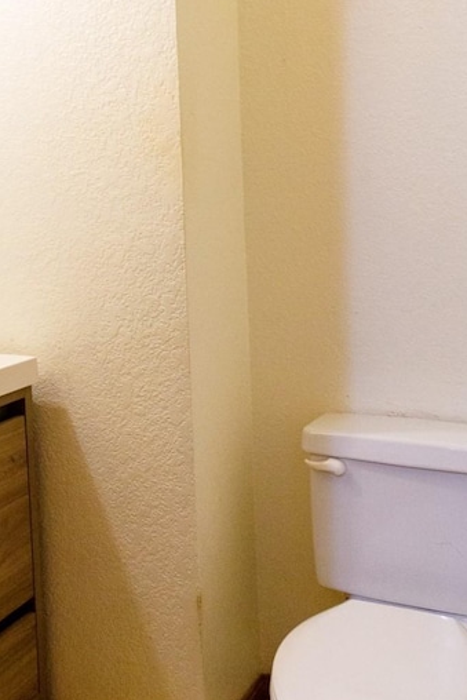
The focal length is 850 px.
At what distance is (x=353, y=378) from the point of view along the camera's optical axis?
1.92 meters

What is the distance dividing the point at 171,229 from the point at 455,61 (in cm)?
66

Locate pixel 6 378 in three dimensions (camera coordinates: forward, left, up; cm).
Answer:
(171, 46, -6)

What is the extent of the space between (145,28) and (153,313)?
0.56m

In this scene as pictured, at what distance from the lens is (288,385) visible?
1987mm

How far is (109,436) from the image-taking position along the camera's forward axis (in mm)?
1808

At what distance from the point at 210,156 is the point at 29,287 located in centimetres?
49

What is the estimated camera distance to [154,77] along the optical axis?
1.61m

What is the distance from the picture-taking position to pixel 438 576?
5.69ft

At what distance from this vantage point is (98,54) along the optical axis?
1658 millimetres

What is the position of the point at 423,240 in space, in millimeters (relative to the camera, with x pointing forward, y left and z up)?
(1807, -393, 231)

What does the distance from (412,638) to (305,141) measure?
102 cm

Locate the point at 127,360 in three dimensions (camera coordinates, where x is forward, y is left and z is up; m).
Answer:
(1.76, 0.22, -0.02)

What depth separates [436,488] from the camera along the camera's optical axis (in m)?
1.71

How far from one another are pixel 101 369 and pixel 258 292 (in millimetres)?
421

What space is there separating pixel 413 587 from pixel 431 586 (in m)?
0.04

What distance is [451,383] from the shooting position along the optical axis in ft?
6.02

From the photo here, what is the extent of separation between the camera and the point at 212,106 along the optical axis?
1763mm
